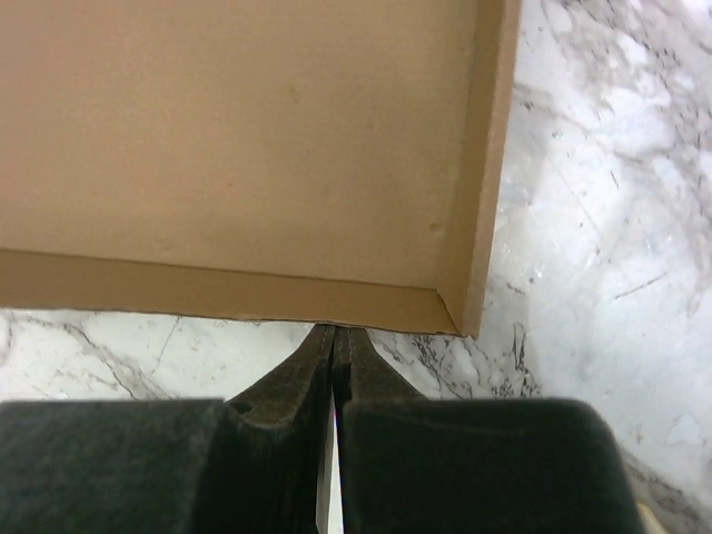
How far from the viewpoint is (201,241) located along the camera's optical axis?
19.1 cm

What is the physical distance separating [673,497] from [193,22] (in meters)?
0.293

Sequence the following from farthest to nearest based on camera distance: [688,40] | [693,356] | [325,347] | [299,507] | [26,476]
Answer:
1. [693,356]
2. [688,40]
3. [325,347]
4. [299,507]
5. [26,476]

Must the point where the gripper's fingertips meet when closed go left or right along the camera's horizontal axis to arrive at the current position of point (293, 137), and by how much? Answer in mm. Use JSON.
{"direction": "left", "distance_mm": 20}

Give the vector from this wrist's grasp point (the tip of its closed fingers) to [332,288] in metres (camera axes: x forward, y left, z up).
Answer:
(0.032, 0.004, 0.010)

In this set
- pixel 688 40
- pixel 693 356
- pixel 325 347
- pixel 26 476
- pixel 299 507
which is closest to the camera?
pixel 26 476

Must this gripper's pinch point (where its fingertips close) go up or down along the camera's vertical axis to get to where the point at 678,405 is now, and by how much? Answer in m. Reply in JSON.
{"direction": "down", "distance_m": 0.040}

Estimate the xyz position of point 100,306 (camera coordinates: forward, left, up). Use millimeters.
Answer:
(155, 92, -13)

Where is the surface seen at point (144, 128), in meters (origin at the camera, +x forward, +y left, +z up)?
(0.186, 0.091, 0.060)

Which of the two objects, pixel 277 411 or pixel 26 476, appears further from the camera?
pixel 277 411

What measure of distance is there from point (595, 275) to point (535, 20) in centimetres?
10.2

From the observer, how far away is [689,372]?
0.183m

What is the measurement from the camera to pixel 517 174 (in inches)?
6.90

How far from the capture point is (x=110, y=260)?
19.4 cm

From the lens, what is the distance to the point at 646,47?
16.1cm

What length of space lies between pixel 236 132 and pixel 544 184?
12.8 centimetres

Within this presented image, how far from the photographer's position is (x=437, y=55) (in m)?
0.170

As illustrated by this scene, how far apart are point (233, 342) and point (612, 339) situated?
16.7 cm

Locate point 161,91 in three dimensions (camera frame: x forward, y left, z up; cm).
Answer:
(18.3, 8.3, 7.5)

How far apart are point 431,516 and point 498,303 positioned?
6.54 inches

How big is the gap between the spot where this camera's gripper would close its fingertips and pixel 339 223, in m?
0.052

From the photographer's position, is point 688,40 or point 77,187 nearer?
point 688,40

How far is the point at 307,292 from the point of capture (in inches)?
7.00

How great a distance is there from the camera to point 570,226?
0.177m

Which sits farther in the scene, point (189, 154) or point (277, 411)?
point (189, 154)

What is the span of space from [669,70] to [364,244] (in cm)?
13.2

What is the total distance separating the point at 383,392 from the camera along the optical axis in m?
0.082
